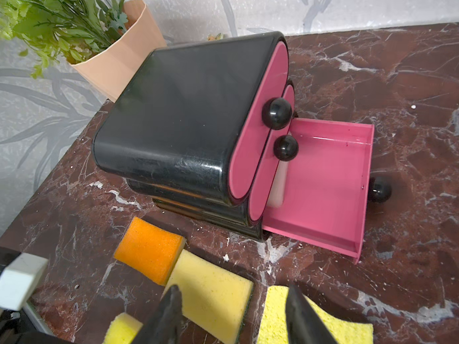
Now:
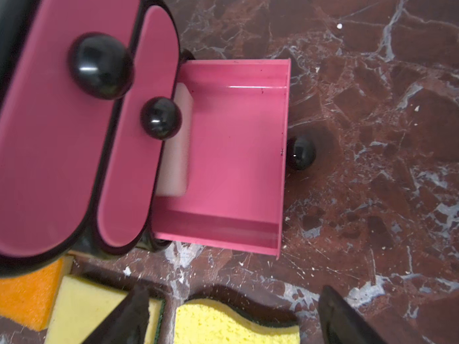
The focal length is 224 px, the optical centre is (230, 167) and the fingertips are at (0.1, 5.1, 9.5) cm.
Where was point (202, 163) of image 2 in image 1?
[295, 188]
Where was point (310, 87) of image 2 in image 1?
[387, 147]
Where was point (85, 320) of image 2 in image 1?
[196, 282]
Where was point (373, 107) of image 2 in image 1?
[443, 167]
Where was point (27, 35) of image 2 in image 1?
[256, 96]
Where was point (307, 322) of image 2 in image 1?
[378, 327]
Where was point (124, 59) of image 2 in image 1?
[289, 110]
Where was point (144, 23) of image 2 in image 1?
[284, 94]
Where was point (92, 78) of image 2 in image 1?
[273, 118]
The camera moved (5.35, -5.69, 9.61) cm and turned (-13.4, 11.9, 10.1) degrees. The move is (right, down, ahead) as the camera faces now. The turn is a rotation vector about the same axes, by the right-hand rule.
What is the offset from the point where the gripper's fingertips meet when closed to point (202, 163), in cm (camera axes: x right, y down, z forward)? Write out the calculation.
Match in image 1: (295, 188)
Lens distortion: small
With the camera's turn undone = (295, 188) rotated by (13.4, -11.9, -10.1) degrees = (245, 128)
Parallax in x = 245 - 202 = 43 px
Pixels from centre = 245 - 230 = 15 px
Depth = (focal length * move right - pixels from centre * move ahead) / parallax = (224 * 5.35 - 15 * 9.61) / 43 = (1198.4 - 144.15) / 43 = 1054.25 / 43 = 24.5 cm
Right of the camera = (x - centre x) * depth / focal length = (202 - 230) * 24.5 / 224 = -3.1 cm
Down from the camera = (y - centre y) * depth / focal length = (163 - 167) * 24.5 / 224 = -0.4 cm
From the fingertips = (right, down, depth) - fingertips = (-3.1, -0.4, 24.5) - (0.1, 5.1, 9.5) = (-3.2, -5.5, 15.0) cm
Would closing now pinch that exact spot? no
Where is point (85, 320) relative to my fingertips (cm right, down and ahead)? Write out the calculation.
Match in image 1: (196, 282)
Lens distortion: small
With the camera's turn undone = (196, 282) rotated by (13.4, -11.9, -10.1) degrees = (167, 233)
Parallax in y = 233 - 320 = -87 px
Pixels from centre = 233 - 167 = 66 px
Depth = (focal length * move down - pixels from centre * move ahead) / parallax = (224 * (-5.69) - 66 * 9.61) / (-87) = (-1274.56 - 634.26) / (-87) = -1908.82 / (-87) = 21.9 cm
Right of the camera ≈ -14.3 cm
Down from the camera ≈ 14.0 cm
From the fingertips = (right, down, depth) - fingertips = (-14.3, 14.0, 21.9) - (0.1, 5.1, 9.5) = (-14.4, 8.9, 12.4) cm
Would closing now pinch that exact spot? no
